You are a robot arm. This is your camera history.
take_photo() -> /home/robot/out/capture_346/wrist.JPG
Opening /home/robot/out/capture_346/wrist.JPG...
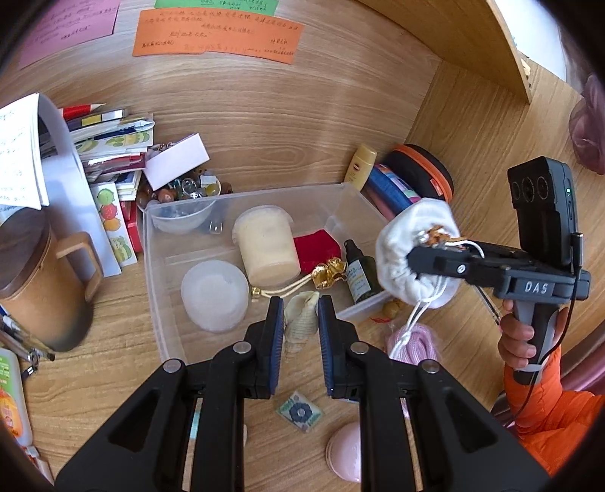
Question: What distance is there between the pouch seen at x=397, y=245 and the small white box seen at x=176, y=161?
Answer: Roughly 9 in

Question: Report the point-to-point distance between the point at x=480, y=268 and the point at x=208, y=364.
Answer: Roughly 6 in

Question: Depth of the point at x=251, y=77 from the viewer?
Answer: Roughly 9 in

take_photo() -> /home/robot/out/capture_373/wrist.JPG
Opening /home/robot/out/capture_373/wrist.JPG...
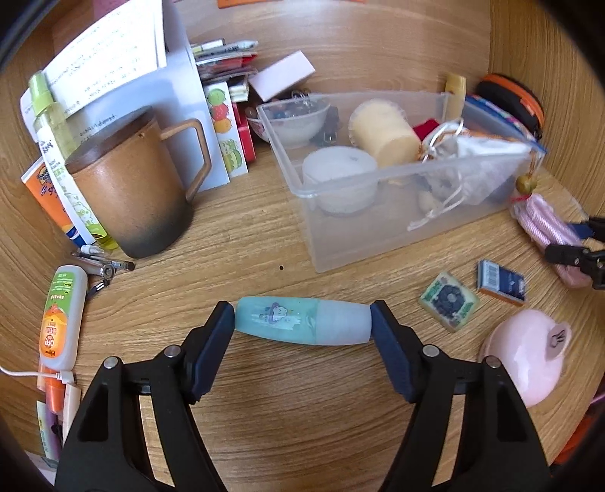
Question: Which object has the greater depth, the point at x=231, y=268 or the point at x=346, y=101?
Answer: The point at x=346, y=101

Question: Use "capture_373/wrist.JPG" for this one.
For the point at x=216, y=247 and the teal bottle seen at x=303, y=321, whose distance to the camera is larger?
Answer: The point at x=216, y=247

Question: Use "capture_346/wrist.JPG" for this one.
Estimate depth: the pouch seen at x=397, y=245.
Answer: Roughly 6 in

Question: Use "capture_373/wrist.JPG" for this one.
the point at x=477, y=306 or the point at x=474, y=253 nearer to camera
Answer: The point at x=477, y=306

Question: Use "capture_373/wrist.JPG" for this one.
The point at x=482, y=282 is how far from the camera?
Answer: Roughly 5 in

